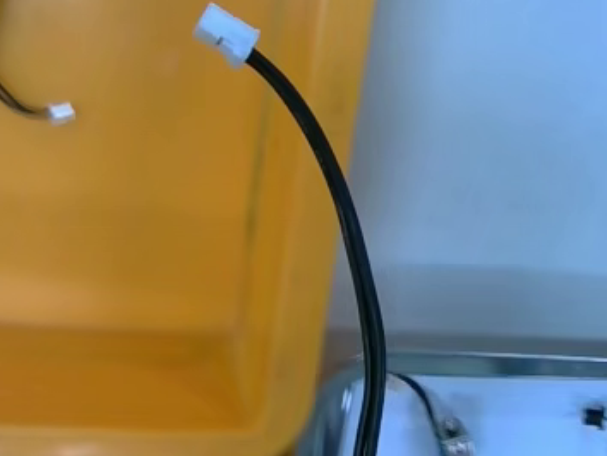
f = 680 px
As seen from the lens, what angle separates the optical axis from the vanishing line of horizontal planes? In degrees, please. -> 71 deg.
